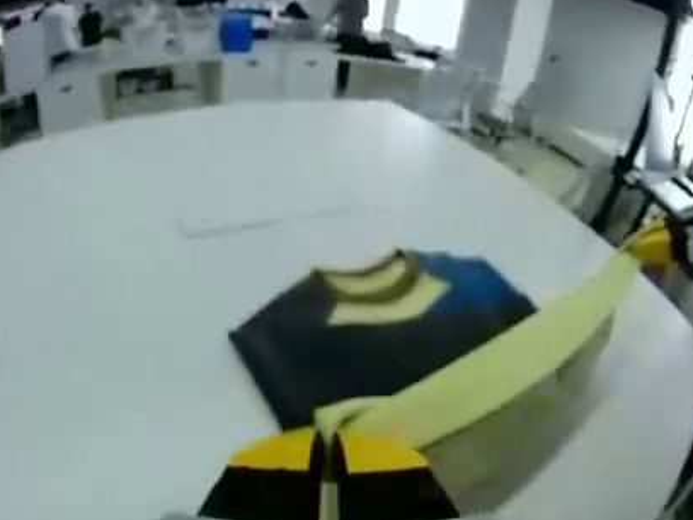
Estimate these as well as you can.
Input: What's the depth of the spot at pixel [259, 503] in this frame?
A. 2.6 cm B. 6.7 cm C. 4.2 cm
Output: B. 6.7 cm
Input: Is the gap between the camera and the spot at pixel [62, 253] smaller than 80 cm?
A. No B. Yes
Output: B. Yes
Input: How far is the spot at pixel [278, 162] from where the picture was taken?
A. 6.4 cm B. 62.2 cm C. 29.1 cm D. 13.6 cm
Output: B. 62.2 cm
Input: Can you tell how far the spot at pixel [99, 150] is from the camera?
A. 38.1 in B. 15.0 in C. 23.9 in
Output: C. 23.9 in
